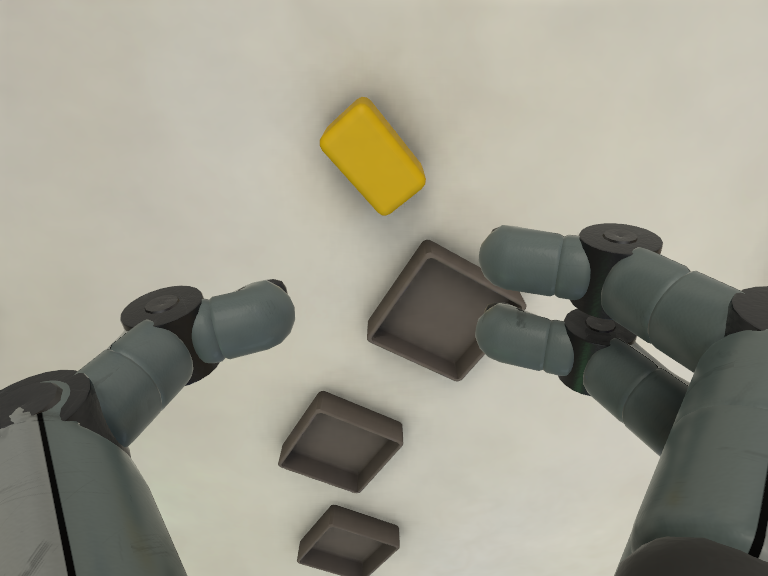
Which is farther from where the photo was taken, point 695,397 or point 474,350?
point 474,350

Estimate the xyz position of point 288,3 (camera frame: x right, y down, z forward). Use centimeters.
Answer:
(-4.3, -12.9, 19.6)

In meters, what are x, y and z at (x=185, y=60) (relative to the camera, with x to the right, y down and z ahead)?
(-0.095, -0.109, 0.207)

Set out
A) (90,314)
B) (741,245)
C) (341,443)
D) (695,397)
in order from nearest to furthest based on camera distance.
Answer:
(695,397), (741,245), (90,314), (341,443)

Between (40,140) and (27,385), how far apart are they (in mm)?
210

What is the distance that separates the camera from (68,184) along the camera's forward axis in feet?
0.782

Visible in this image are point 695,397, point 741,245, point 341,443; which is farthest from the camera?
point 341,443

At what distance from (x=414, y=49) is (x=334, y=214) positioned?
3.67 inches

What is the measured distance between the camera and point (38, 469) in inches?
2.44

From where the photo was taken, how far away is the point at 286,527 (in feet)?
1.338

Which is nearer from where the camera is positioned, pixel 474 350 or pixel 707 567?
pixel 707 567

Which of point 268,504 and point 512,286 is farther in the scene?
point 268,504

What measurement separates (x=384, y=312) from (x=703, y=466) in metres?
0.216

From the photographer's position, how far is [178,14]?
7.79 inches

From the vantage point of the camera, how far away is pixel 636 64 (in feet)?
0.685

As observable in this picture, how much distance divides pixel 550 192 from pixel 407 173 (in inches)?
3.51

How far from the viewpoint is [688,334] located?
2.89 inches

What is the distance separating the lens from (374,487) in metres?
0.377

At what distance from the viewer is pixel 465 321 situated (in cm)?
28.3

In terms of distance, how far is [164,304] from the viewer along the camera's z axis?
102 millimetres

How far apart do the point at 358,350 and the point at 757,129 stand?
0.842ft

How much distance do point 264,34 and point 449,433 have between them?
0.293 metres

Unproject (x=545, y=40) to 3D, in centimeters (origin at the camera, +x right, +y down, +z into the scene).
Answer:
(7.6, -11.6, 20.4)
